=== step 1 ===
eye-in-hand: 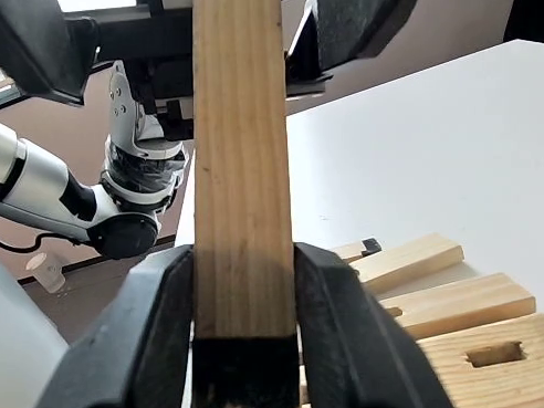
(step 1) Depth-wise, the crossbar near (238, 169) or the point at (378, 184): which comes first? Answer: the crossbar near (238, 169)
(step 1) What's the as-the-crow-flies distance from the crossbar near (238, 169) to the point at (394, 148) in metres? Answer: ~0.499 m
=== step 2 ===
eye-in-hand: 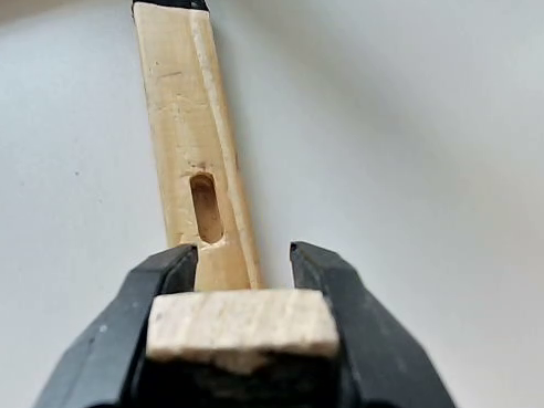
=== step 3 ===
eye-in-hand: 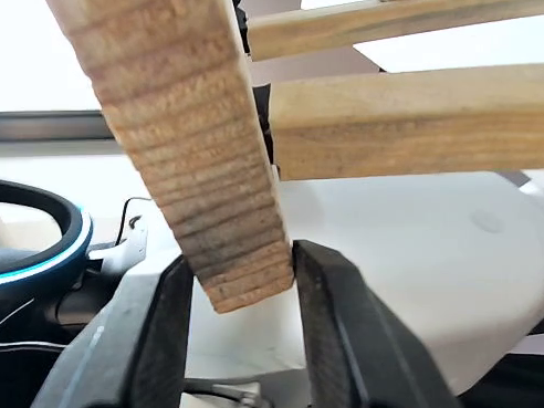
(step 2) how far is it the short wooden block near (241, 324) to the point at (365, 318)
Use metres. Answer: ~0.023 m
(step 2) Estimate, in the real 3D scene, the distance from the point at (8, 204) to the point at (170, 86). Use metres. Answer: ~0.082 m
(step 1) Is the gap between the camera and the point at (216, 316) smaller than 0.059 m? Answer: nope
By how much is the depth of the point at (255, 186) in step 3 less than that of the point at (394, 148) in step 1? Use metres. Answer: 0.469 m
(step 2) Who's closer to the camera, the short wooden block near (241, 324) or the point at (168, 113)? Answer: the short wooden block near (241, 324)
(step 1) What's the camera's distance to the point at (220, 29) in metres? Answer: ~0.111 m
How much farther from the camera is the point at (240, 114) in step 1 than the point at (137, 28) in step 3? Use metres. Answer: 0.041 m
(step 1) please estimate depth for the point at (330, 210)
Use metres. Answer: ~0.460 m
